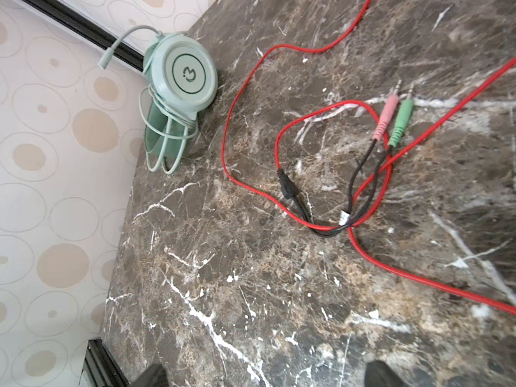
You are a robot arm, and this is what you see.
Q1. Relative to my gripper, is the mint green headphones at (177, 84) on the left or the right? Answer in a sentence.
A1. For alignment with the mint green headphones at (177, 84), the direction of travel is left.

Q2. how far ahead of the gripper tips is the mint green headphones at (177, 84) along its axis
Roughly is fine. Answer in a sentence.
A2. Looking down the gripper's axis, the fingertips are behind the mint green headphones at (177, 84) by 38 centimetres.

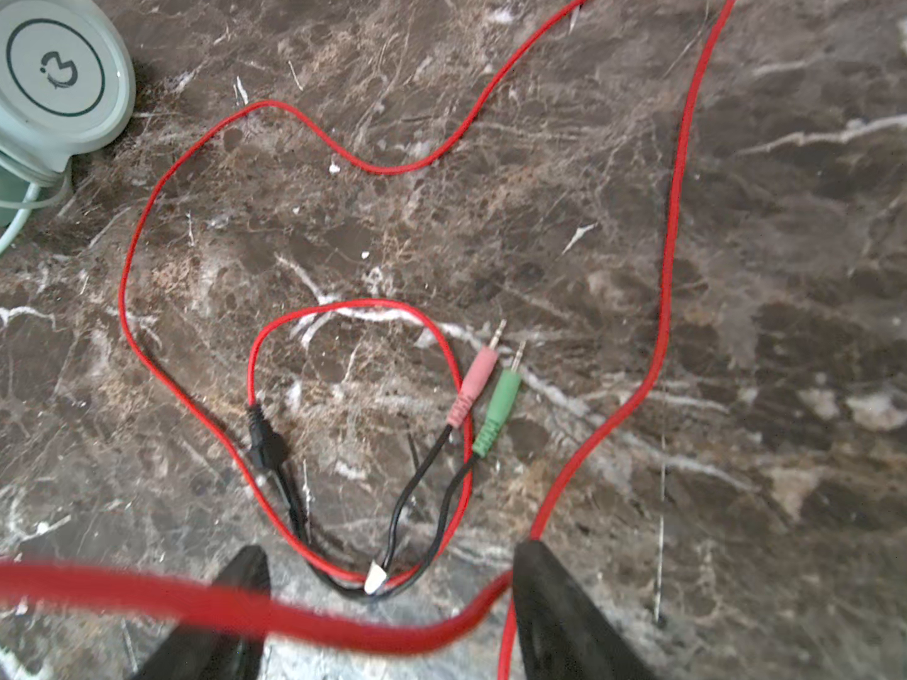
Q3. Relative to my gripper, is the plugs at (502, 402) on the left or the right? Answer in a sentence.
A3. For alignment with the plugs at (502, 402), the direction of travel is right.

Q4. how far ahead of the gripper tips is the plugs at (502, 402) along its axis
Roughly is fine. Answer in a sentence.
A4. Looking down the gripper's axis, the fingertips are behind the plugs at (502, 402) by 8 centimetres.

